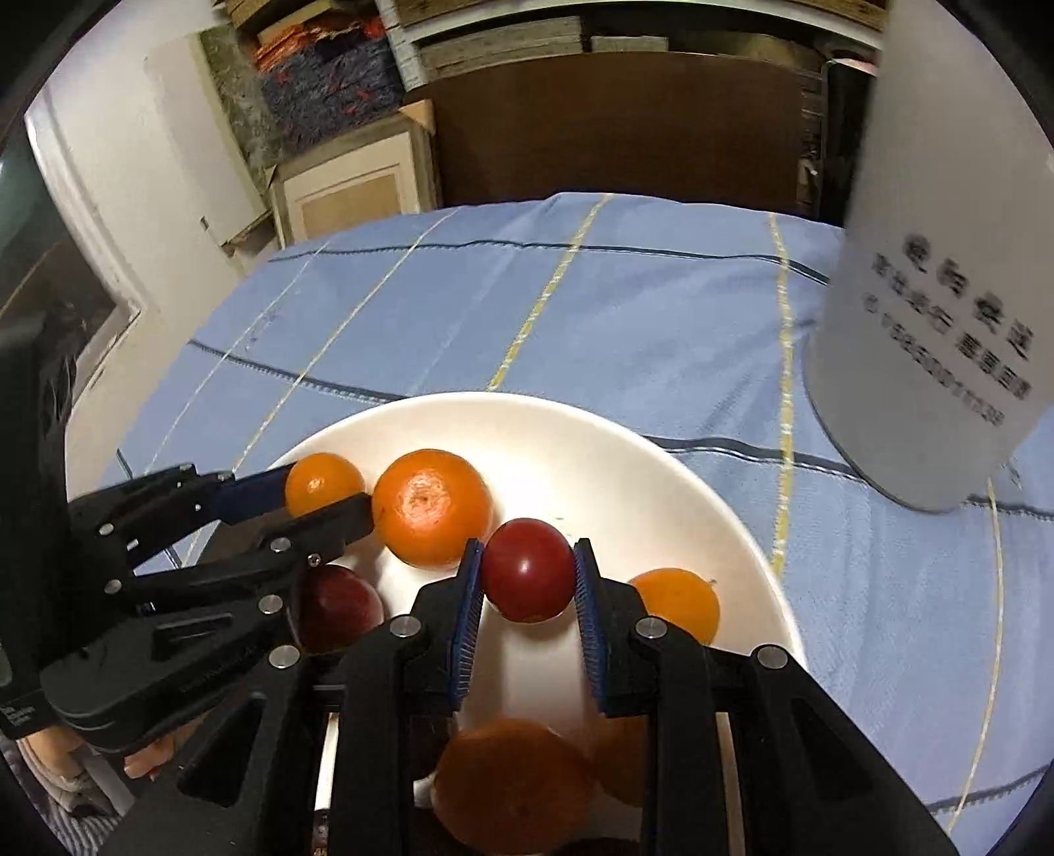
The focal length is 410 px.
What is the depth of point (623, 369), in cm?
20.7
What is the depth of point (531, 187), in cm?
80.6
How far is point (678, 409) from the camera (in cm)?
18.7
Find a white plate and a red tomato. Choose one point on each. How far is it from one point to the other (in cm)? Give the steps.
White plate: pixel (561, 465), depth ~ 15.7 cm
Red tomato: pixel (528, 563), depth ~ 10.7 cm
Gap across the image ~ 2.8 cm
Depth gap = 15.7 - 10.7 = 5.0 cm
Distance = sqrt(gap across the image**2 + depth gap**2) = sqrt(2.8**2 + 5.0**2) = 5.7 cm
